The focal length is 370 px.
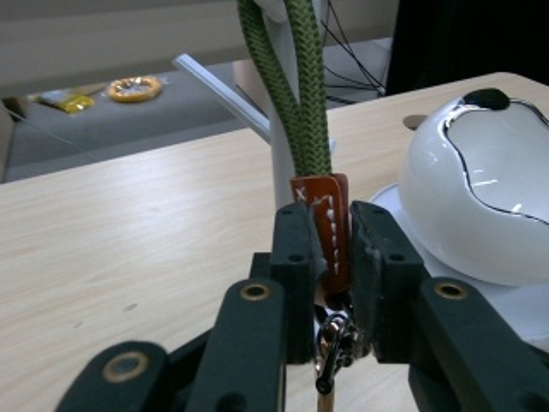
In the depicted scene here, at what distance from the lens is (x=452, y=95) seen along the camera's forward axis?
511mm

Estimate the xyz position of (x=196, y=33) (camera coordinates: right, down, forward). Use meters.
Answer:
(-0.291, -0.648, 1.419)

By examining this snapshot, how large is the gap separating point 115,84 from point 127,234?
205.7cm

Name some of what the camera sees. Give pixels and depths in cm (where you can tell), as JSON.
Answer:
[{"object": "green cord keyring", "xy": [306, 103]}, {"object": "keychain", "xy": [326, 227], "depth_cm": 9.3}]

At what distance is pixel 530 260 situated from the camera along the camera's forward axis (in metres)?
0.191

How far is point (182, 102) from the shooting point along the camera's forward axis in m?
2.029

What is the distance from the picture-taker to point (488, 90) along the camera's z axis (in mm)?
228

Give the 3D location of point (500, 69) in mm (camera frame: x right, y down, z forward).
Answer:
(690, -418, 1086)

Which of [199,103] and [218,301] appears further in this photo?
[199,103]

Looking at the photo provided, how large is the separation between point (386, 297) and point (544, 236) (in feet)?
0.527

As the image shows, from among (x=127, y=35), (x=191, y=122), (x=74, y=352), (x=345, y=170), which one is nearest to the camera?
(x=74, y=352)

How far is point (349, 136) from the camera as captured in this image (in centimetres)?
42.8

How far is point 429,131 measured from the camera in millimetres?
223

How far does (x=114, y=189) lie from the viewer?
368mm

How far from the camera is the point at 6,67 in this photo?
128.4cm

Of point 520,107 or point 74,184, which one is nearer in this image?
point 520,107

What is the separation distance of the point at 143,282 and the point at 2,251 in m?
0.126

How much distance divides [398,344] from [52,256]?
303 millimetres
